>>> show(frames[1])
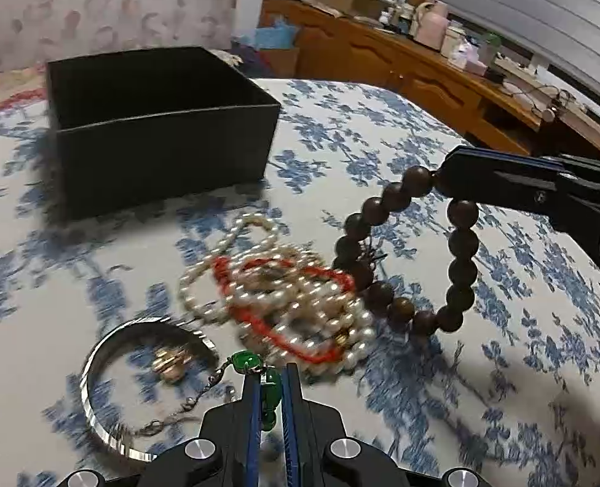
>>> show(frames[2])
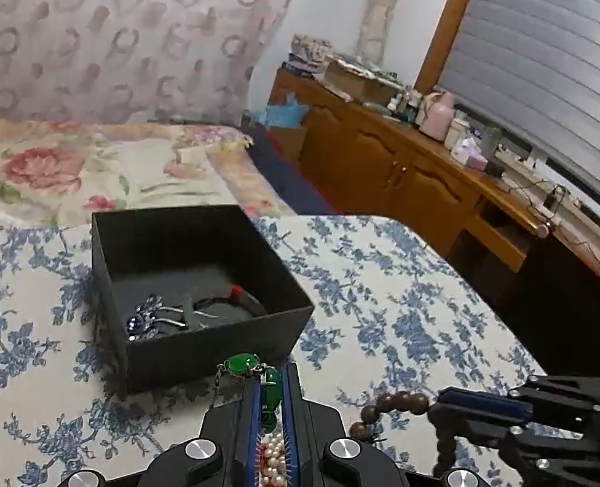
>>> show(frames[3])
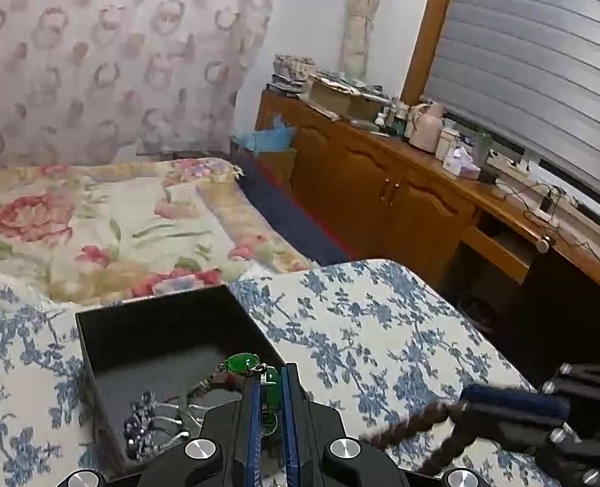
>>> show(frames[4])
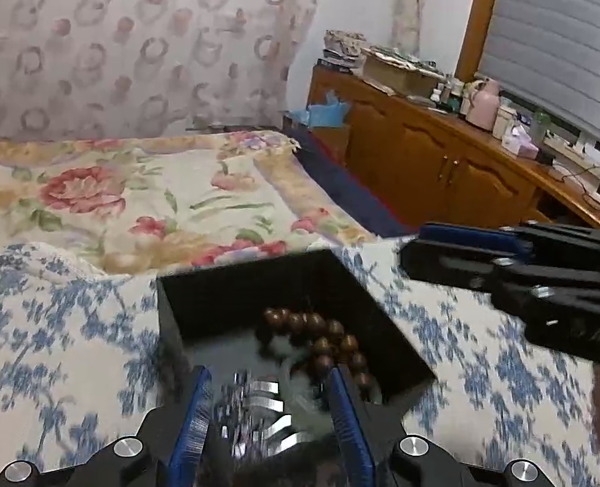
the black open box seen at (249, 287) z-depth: 25.5 cm
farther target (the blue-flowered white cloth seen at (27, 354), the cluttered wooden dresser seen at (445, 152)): The cluttered wooden dresser
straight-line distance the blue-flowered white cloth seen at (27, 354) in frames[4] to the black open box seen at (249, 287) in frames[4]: 16.7 cm
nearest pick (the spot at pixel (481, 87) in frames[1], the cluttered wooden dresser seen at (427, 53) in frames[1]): The spot at pixel (481, 87) in frames[1]
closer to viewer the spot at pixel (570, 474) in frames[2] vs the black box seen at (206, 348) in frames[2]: The spot at pixel (570, 474) in frames[2]
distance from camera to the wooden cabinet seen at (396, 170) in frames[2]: 160.2 cm
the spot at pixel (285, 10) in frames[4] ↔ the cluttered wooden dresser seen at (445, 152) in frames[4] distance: 118.7 cm
